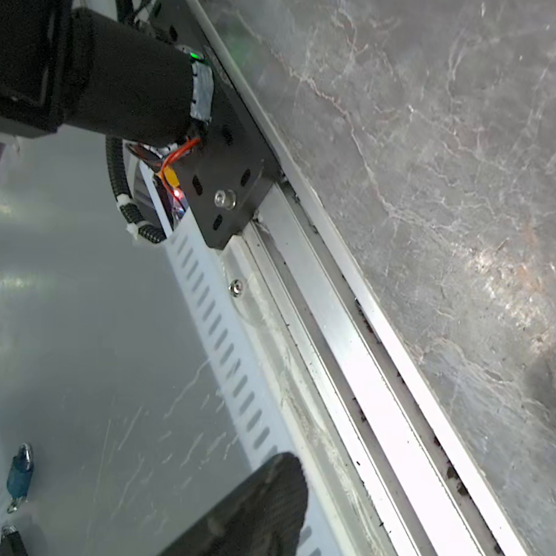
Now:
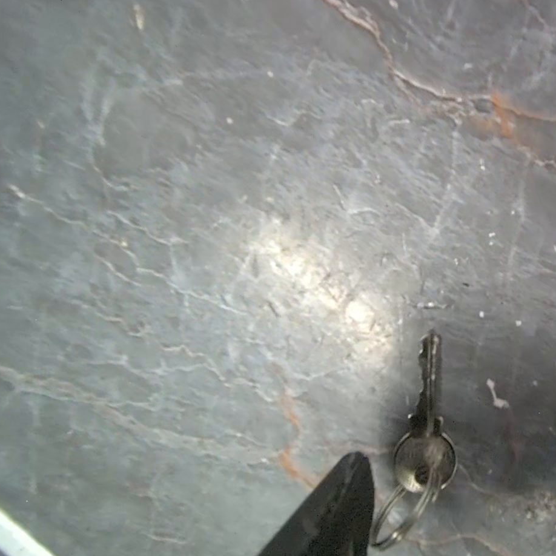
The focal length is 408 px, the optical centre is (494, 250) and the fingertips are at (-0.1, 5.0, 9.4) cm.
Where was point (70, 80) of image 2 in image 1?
[445, 47]
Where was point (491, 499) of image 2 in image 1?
out of view
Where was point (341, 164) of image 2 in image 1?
out of view
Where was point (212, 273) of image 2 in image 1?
[498, 148]
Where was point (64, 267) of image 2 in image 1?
[424, 147]
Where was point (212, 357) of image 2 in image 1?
[489, 199]
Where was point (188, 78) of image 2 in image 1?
[502, 37]
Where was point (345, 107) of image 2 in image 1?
out of view
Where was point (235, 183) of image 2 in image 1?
[519, 93]
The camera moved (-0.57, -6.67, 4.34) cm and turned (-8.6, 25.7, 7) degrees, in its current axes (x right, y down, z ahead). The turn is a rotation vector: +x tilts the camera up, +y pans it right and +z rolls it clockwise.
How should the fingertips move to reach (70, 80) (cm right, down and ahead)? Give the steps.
Match in image 1: (445, 47)
Lens distortion: small, but non-square pixels can throw off triangulation
Depth: about 10.2 cm
Right of the camera: about -10.7 cm
Down from the camera: about -4.0 cm
From the fingertips = (right, down, depth) - fingertips = (-10.7, -4.0, 10.2) - (-0.1, 5.0, 9.4) = (-10.6, -9.0, 0.8) cm
Is that point where the fingertips would close? no
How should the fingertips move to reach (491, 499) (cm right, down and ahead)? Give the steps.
Match in image 1: out of view, so can't triangulate
Depth: about 10.9 cm
Right of the camera: about -0.1 cm
Down from the camera: about 6.2 cm
From the fingertips = (right, down, depth) - fingertips = (-0.1, 6.2, 10.9) - (-0.1, 5.0, 9.4) = (0.0, 1.2, 1.5) cm
Is that point where the fingertips would close? maybe
